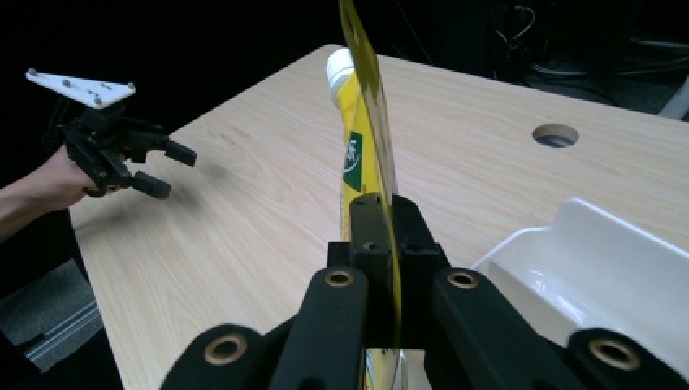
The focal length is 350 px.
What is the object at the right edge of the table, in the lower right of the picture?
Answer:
A white plastic tray
Point (x=543, y=320) and point (x=270, y=220): distance? [centimetres] Roughly is fine. Leave out the unit.
Answer:
30
Say how far point (x=252, y=272) is from the tray near (x=602, y=268). [centimetres] Roughly is fine. Leave out the unit.
Answer:
31
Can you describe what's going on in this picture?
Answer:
A black gripper holds a yellow package with a white cap over a light wooden table, while a person's hand wearing a black device reaches in from the left.
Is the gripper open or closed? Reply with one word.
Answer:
Closed
